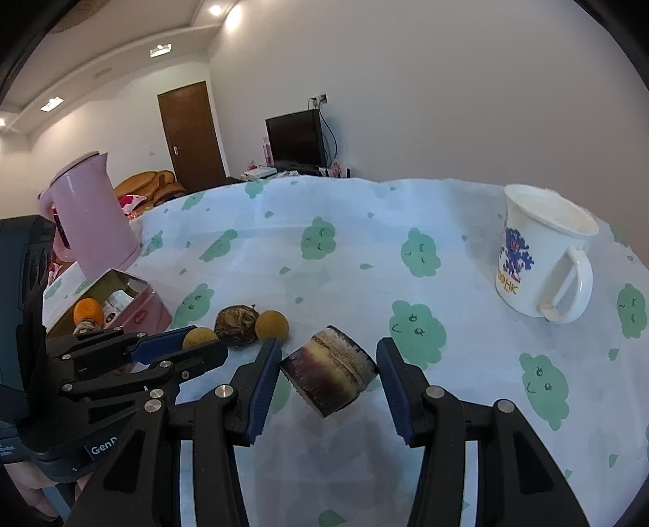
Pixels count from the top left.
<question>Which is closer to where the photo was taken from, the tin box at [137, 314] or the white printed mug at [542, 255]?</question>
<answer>The white printed mug is nearer.</answer>
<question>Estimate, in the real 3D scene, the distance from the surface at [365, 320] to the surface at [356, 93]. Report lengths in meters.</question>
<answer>Roughly 1.554 m.</answer>
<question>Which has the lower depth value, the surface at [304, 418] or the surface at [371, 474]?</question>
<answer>The surface at [371, 474] is closest.</answer>
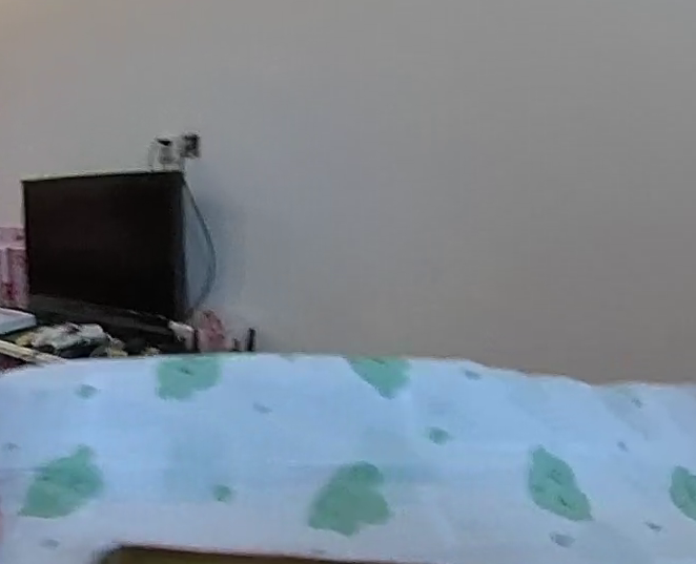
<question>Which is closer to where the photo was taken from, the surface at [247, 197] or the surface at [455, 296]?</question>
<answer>The surface at [455, 296] is nearer.</answer>
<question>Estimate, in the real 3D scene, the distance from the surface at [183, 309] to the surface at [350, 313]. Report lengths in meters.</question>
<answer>Roughly 0.492 m.</answer>
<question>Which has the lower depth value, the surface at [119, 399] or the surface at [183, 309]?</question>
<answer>The surface at [119, 399] is closest.</answer>
